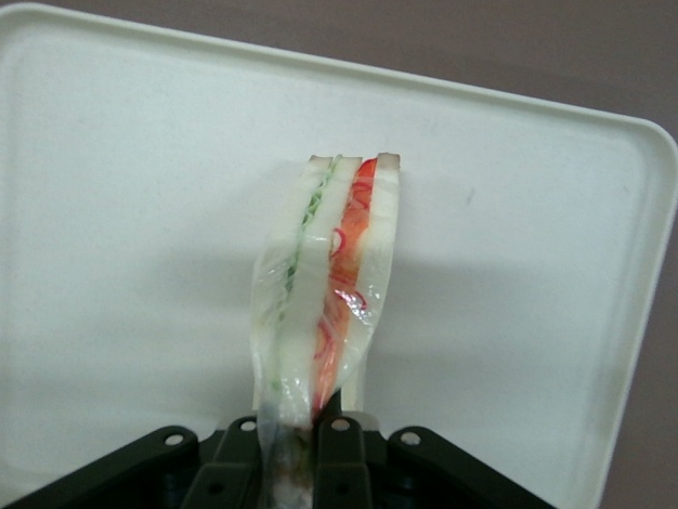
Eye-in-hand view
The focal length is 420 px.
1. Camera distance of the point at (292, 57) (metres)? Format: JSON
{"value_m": 0.212}
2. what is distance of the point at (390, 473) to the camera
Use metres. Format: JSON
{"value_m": 0.106}
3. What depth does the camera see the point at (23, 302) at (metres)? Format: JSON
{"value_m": 0.221}
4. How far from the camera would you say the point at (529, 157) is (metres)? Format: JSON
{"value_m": 0.234}
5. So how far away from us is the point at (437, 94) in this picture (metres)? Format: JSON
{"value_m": 0.224}
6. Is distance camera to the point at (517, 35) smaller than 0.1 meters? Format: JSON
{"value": false}
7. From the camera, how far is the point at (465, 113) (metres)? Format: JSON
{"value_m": 0.227}
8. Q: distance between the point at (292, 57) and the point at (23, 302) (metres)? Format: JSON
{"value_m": 0.191}
